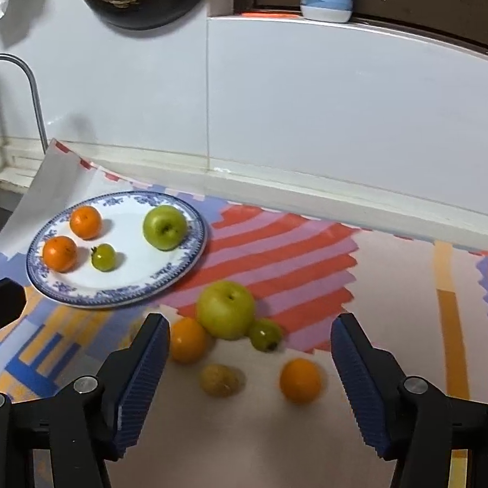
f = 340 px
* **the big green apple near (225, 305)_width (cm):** 4.7
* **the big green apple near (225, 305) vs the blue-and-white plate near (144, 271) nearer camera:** big green apple
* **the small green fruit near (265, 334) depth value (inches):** 10.1
